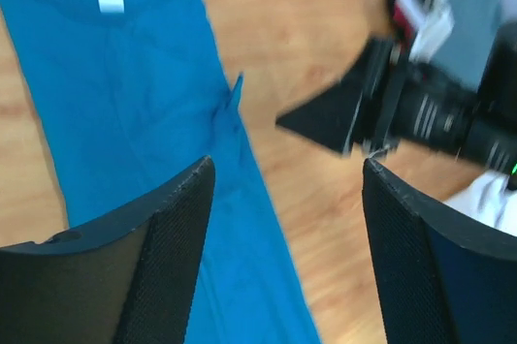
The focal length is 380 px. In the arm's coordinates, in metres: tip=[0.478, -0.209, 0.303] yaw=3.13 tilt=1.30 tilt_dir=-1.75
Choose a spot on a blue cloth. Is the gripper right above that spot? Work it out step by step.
Blue cloth: at (133, 97)
Spot straight below the gripper: (145, 233)
Error right in the image: about -0.034 m
Error up in the image: about 0.137 m
Image right, in the arm's axes = (cos(yaw), sin(yaw)) = (cos(3.13), sin(3.13)) = (-1.000, 0.012)
Image up, in the arm's axes = (-sin(yaw), cos(yaw)) = (-0.012, -1.000)
Move = error right * image right + error up * image up = -0.034 * (-1.000, 0.012) + 0.137 * (-0.012, -1.000) = (0.032, -0.137) m
Target = tip + move = (0.478, -0.209) + (0.032, -0.137) = (0.510, -0.346) m
Distance to move = sqrt(0.032^2 + (-0.137)^2) = 0.141 m
Lined up (within 0.02 m)? 0.141 >= 0.02, so no
